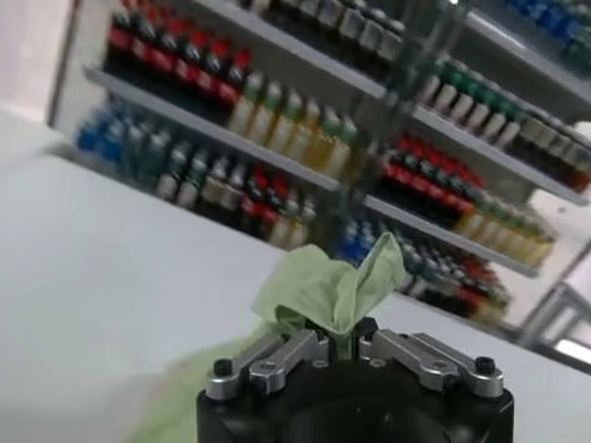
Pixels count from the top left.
Quick one: depth of the spot at pixel (10, 265)?
=> 39.0 cm.
Quick one: depth of the spot at pixel (234, 265)?
=> 55.8 cm.
Quick one: depth of the spot at pixel (361, 194)?
=> 136.7 cm.
